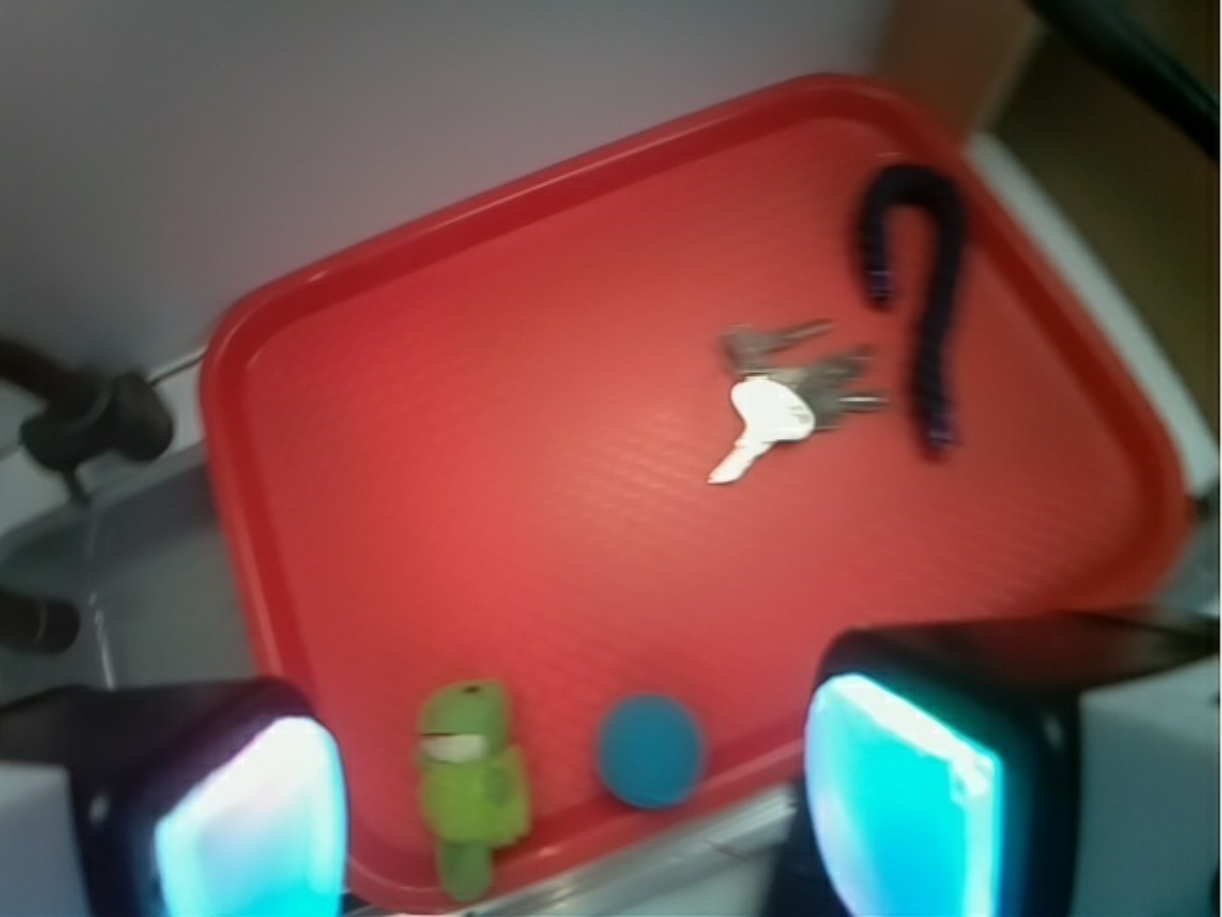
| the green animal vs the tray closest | the green animal |
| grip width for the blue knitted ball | 4.0 cm |
